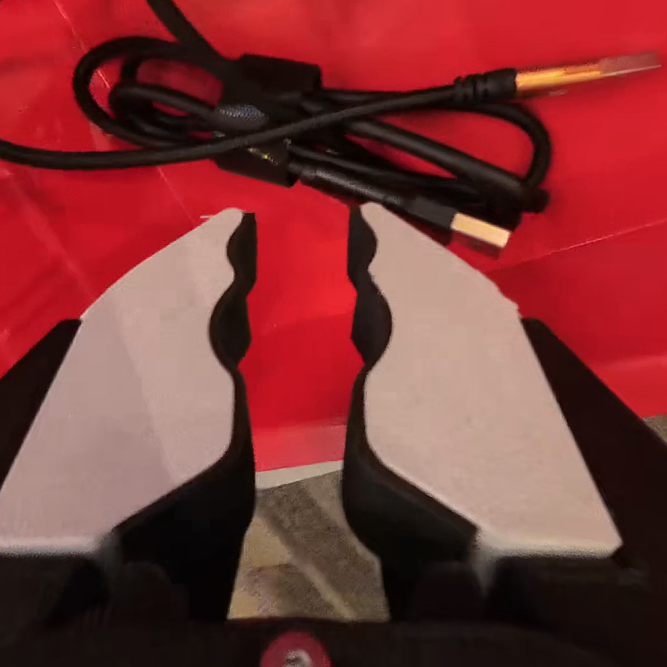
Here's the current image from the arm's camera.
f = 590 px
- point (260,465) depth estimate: 16.9 cm.
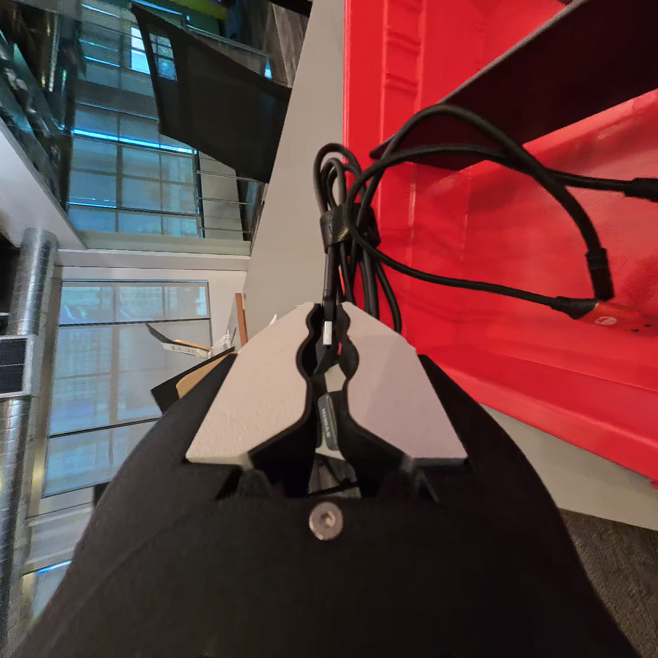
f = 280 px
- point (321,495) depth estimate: 193.4 cm.
